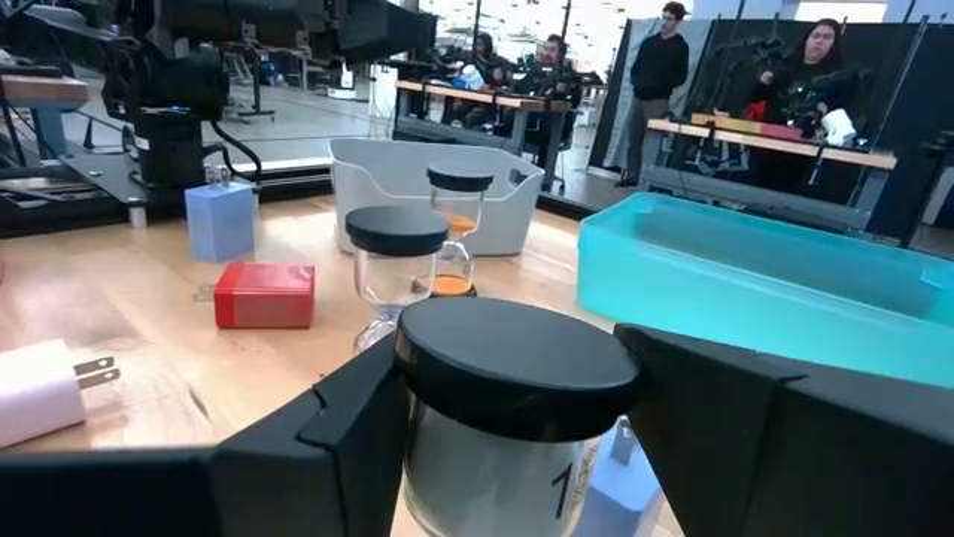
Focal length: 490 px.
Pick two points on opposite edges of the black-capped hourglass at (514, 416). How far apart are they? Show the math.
Physical span ≈ 3.5 cm
Edge pixels: (409, 416), (619, 416)
Span in the image = 619 - 409 = 210 px
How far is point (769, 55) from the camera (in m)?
3.06
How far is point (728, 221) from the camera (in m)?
0.46
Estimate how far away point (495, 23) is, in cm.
423.9
